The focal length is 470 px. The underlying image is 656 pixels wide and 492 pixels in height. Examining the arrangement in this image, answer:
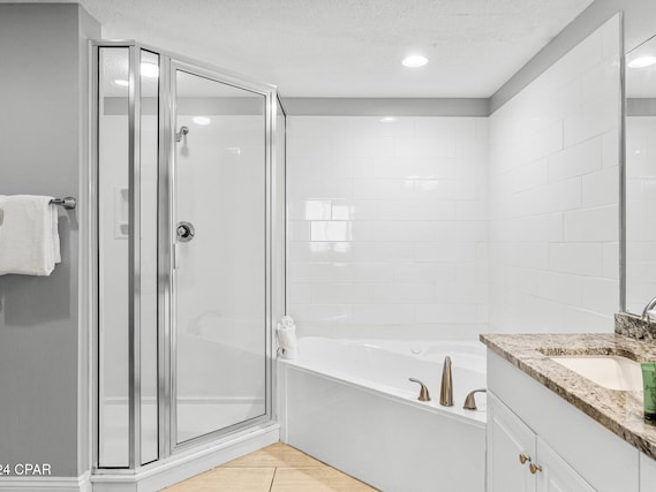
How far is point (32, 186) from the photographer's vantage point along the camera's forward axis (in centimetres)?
228

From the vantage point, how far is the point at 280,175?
3.50 meters

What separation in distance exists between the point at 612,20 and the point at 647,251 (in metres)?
1.02

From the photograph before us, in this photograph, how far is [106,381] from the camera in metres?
2.34

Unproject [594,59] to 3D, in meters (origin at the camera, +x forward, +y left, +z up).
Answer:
(2.15, -1.22, 0.85)

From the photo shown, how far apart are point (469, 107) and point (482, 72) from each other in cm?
55

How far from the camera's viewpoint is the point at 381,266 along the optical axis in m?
3.62

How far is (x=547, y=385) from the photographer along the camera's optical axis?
1.24 meters

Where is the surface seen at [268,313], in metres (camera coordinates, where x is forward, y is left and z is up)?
(2.91, 0.37, -0.42)

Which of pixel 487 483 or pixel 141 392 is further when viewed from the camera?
pixel 141 392

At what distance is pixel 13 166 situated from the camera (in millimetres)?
2278

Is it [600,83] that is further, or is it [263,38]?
[263,38]

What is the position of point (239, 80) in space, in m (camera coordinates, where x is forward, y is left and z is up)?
(2.72, 0.51, 0.95)

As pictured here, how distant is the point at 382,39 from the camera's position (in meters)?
2.59

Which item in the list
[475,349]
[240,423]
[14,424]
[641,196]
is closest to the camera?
[641,196]

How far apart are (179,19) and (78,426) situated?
2040mm

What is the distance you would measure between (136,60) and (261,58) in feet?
2.65

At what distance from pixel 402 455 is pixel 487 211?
2.03 metres

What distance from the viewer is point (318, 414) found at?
9.10 ft

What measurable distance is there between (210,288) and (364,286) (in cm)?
133

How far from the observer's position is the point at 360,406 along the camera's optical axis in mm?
2536

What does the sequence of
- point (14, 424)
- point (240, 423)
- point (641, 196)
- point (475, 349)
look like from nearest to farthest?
point (641, 196) < point (14, 424) < point (240, 423) < point (475, 349)
